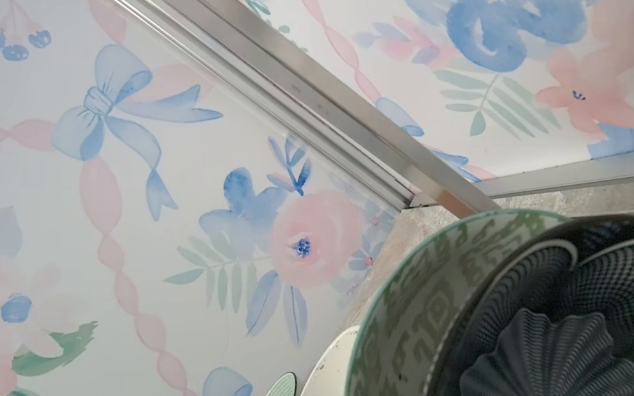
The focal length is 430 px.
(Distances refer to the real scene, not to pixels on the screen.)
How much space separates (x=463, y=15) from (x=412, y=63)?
88 mm

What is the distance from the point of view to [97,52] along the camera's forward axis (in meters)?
0.60

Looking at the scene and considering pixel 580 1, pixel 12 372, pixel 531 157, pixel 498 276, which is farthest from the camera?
pixel 12 372

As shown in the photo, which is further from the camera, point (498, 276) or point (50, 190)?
point (50, 190)

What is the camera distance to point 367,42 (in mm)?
397

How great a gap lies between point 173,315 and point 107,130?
0.760ft

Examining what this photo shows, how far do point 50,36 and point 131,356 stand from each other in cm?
37.5

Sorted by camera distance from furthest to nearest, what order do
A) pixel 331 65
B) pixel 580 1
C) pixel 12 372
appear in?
pixel 12 372 > pixel 331 65 > pixel 580 1

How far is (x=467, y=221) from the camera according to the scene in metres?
0.13

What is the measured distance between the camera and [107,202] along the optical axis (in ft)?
1.94

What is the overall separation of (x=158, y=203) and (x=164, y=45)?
0.636 ft

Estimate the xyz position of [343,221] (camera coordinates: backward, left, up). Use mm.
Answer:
(-658, -44, -34)

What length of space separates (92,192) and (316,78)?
0.49m

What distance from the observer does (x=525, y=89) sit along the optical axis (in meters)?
0.30

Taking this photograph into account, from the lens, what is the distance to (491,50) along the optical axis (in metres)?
0.30

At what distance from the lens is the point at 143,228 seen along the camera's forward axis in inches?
23.51

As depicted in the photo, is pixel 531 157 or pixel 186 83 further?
pixel 186 83

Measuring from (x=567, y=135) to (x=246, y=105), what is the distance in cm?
44.2

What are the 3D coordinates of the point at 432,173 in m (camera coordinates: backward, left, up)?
(-0.186, -0.052, 0.010)

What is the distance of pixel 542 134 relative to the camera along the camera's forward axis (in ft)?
1.09

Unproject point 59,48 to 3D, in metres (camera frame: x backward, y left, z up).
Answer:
(-0.593, 0.297, 0.166)

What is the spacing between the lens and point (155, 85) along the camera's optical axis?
0.61 metres

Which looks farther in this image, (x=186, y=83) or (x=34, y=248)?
(x=186, y=83)
